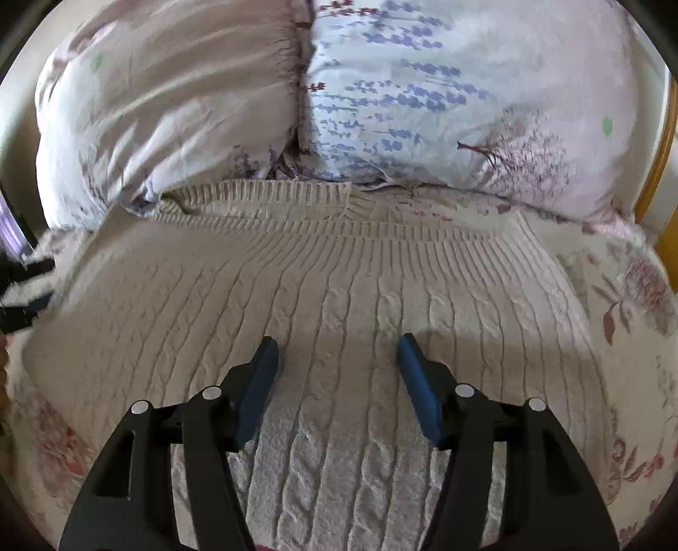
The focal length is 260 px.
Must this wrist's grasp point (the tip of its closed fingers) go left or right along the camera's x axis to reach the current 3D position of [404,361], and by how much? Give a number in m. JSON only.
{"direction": "right", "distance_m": 0.026}

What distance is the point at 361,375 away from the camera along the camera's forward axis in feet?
0.34

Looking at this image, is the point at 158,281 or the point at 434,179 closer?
the point at 158,281

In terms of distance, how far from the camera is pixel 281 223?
0.20m

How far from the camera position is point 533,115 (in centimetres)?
14.3

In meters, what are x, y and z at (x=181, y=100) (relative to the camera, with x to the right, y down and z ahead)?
(-0.142, -0.157, 0.163)

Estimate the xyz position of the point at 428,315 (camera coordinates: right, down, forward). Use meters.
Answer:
(0.045, 0.021, 0.126)

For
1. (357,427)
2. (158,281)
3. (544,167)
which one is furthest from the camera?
(544,167)

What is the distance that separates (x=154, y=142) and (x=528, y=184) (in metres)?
0.36

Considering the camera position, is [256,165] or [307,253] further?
[256,165]

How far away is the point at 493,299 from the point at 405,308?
0.174 feet

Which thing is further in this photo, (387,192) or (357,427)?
(387,192)

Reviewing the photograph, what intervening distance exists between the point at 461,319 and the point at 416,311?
0.080 feet

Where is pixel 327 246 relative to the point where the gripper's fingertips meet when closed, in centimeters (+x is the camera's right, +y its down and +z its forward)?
(-0.9, -5.5, 4.7)

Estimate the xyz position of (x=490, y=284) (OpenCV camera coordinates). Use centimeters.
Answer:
(9.1, 0.6, 13.9)

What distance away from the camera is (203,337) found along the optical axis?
0.12m

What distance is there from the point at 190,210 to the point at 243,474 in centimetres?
22.9

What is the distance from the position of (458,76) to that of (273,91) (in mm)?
160

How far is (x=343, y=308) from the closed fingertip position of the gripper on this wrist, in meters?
0.02

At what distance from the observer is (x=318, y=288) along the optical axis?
144 millimetres

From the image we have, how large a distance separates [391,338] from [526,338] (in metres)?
0.07

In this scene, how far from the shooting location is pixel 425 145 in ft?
0.64

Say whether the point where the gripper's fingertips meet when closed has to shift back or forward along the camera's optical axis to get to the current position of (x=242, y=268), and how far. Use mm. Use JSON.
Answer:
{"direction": "forward", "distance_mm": 29}

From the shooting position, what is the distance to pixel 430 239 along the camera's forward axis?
182 mm

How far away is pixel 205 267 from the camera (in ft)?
0.52

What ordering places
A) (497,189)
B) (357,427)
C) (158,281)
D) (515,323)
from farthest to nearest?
(497,189)
(158,281)
(515,323)
(357,427)

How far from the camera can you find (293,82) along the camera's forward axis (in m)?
0.20
